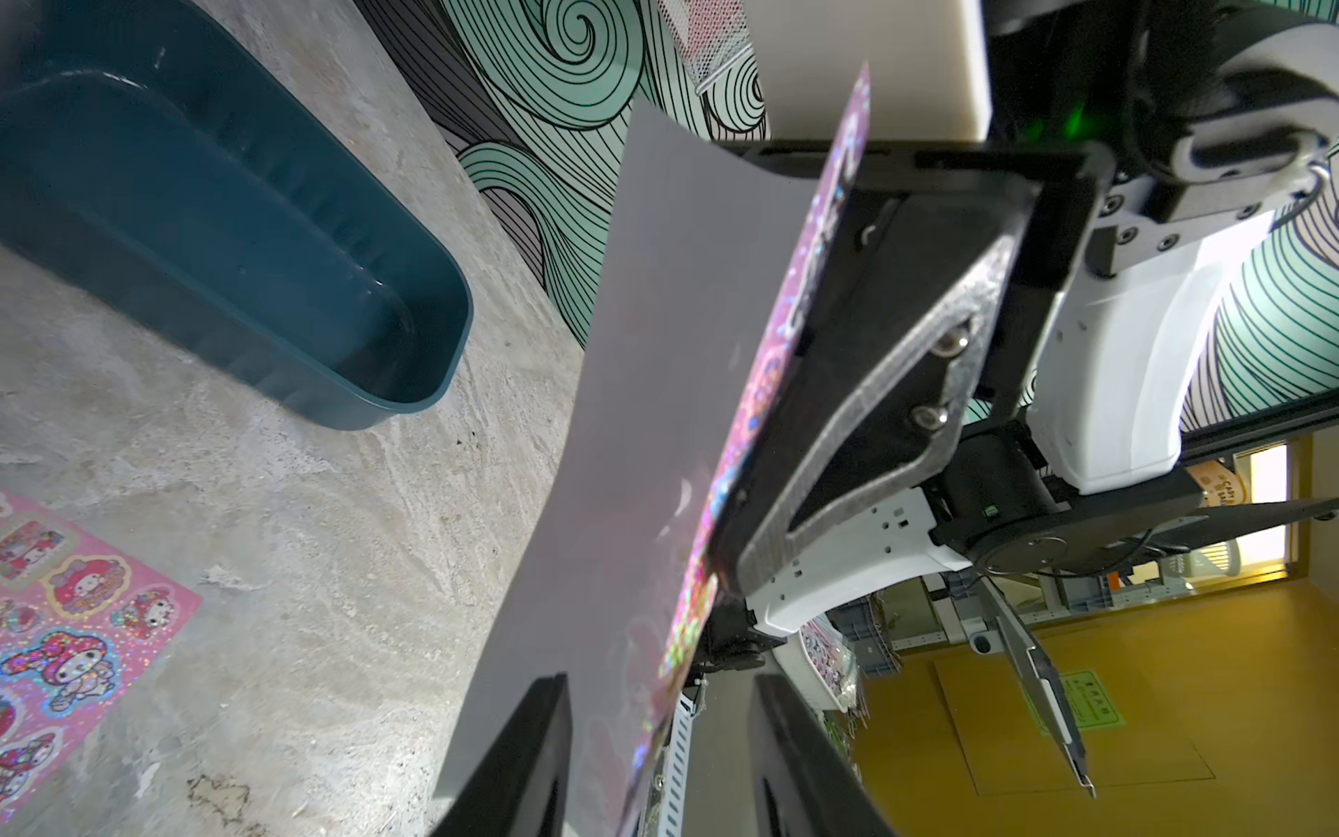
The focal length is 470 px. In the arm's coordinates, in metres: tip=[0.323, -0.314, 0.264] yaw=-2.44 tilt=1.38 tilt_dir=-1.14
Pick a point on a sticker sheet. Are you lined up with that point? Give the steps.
Sticker sheet: at (104, 600)
Where the gripper would land if lowered straight down: (661, 692)
Gap right in the picture: about -0.067 m
Gap up in the picture: about 0.062 m
Picture right, in the arm's axes = (cos(yaw), sin(yaw)) = (cos(-2.44), sin(-2.44)) = (-0.764, -0.645)
Picture up, in the arm's axes = (-sin(yaw), cos(yaw)) = (0.645, -0.764)
Move = gap right * picture right + gap up * picture up = -0.067 * (-0.764, -0.645) + 0.062 * (0.645, -0.764) = (0.091, -0.004) m
New position = tip + move = (0.323, -0.314) + (0.091, -0.004) = (0.414, -0.318) m
Length of the move = sqrt(0.091^2 + (-0.004)^2) = 0.091 m
Lined up (within 0.02 m)? 0.091 >= 0.02, so no
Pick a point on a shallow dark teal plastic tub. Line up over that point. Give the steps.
Shallow dark teal plastic tub: at (183, 193)
Where the gripper would land if lowered straight down: (661, 692)
Gap right in the picture: about -0.163 m
Gap up in the picture: about 0.265 m
Picture right, in the arm's axes = (cos(yaw), sin(yaw)) = (cos(-2.44), sin(-2.44)) = (-0.764, -0.645)
Picture up, in the arm's axes = (-sin(yaw), cos(yaw)) = (0.645, -0.764)
Move = gap right * picture right + gap up * picture up = -0.163 * (-0.764, -0.645) + 0.265 * (0.645, -0.764) = (0.295, -0.097) m
New position = tip + move = (0.323, -0.314) + (0.295, -0.097) = (0.618, -0.411) m
Length of the move = sqrt(0.295^2 + (-0.097)^2) = 0.311 m
Lined up to begin with (within 0.02 m)? 0.311 >= 0.02, so no
